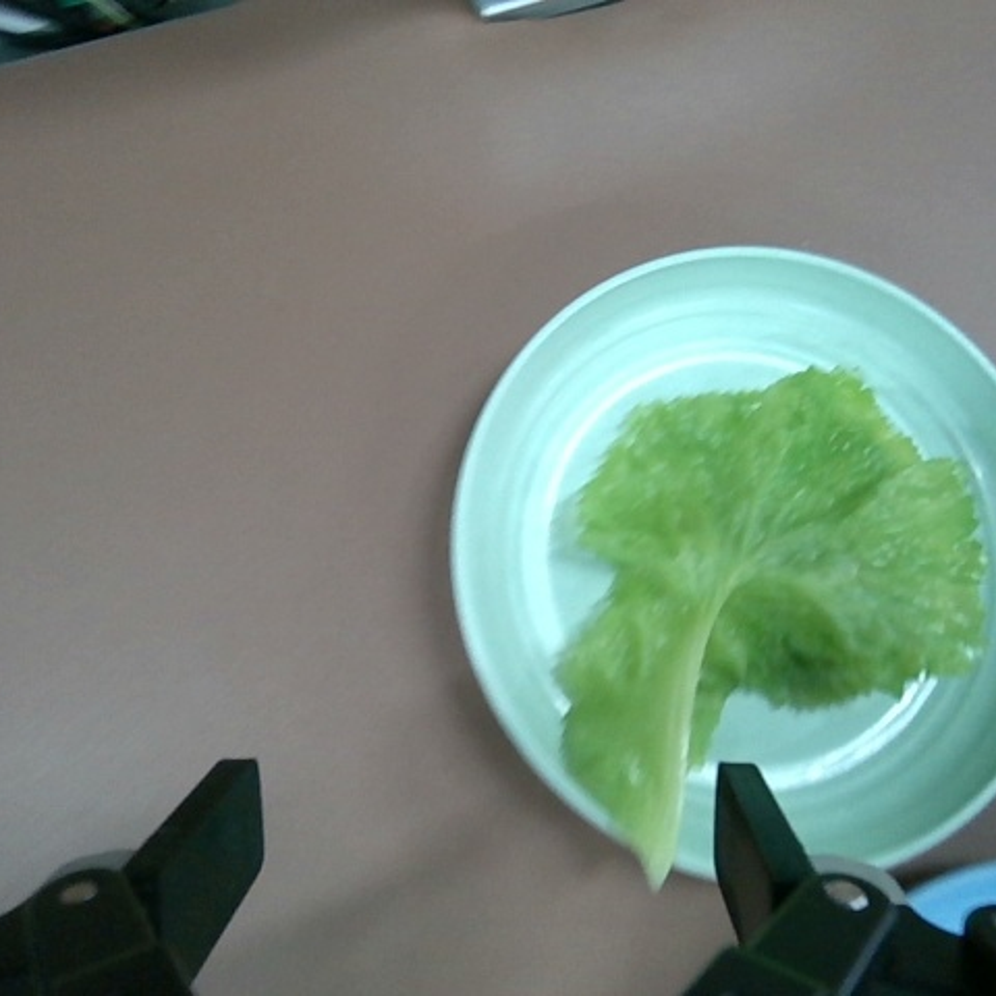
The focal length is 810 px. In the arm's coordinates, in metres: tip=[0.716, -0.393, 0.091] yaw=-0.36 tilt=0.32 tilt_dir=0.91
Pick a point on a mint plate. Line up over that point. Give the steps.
Mint plate: at (511, 457)
Spot straight below the gripper: (479, 766)
Offset right in the picture ≈ 0.010 m
Offset up in the picture ≈ 0.095 m
Picture right, in the arm's axes = (cos(yaw), sin(yaw)) = (cos(-0.36), sin(-0.36)) = (0.936, -0.352)
Picture up, in the arm's axes = (-sin(yaw), cos(yaw)) = (0.352, 0.936)
Move = offset right × picture right + offset up × picture up = 0.010 × (0.936, -0.352) + 0.095 × (0.352, 0.936) = (0.043, 0.085) m
Target = tip + move = (0.716, -0.393) + (0.043, 0.085) = (0.759, -0.308) m
Length of the move = √(0.043² + 0.085²) = 0.095 m
Already lined up (within 0.02 m)? 0.095 ≥ 0.02, so no
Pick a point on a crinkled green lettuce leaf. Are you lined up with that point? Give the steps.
Crinkled green lettuce leaf: at (779, 552)
Spot straight below the gripper: (479, 766)
Offset right in the picture ≈ 0.092 m
Offset up in the picture ≈ 0.063 m
Picture right, in the arm's axes = (cos(yaw), sin(yaw)) = (cos(-0.36), sin(-0.36)) = (0.936, -0.352)
Picture up, in the arm's axes = (-sin(yaw), cos(yaw)) = (0.352, 0.936)
Move = offset right × picture right + offset up × picture up = 0.092 × (0.936, -0.352) + 0.063 × (0.352, 0.936) = (0.108, 0.027) m
Target = tip + move = (0.716, -0.393) + (0.108, 0.027) = (0.824, -0.366) m
Length of the move = √(0.108² + 0.027²) = 0.111 m
Lined up (within 0.02 m)? 0.111 ≥ 0.02, so no
